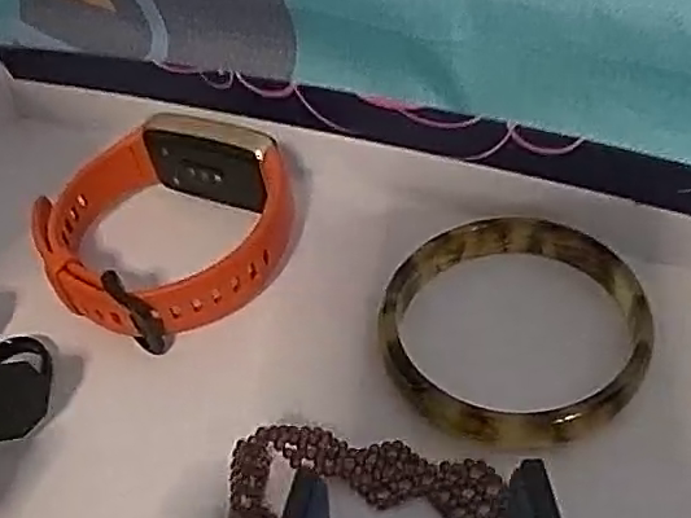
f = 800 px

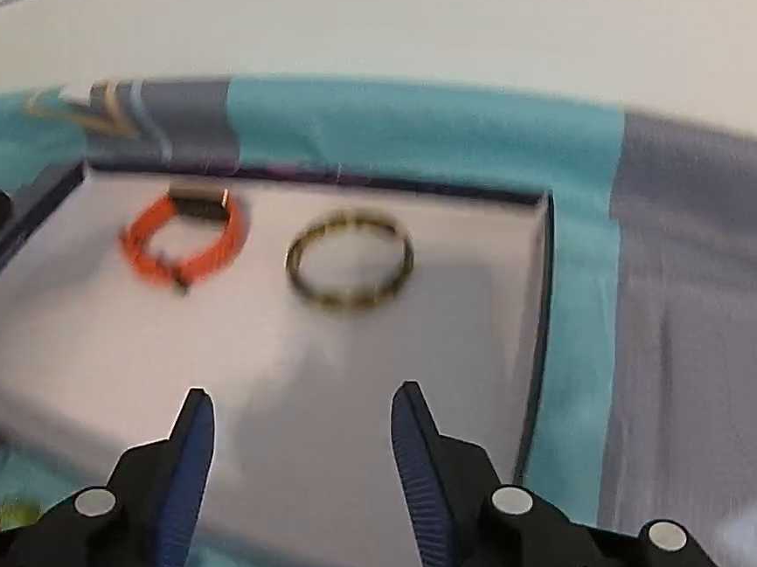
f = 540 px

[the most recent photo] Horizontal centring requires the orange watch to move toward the right.
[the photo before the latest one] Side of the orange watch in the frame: left.
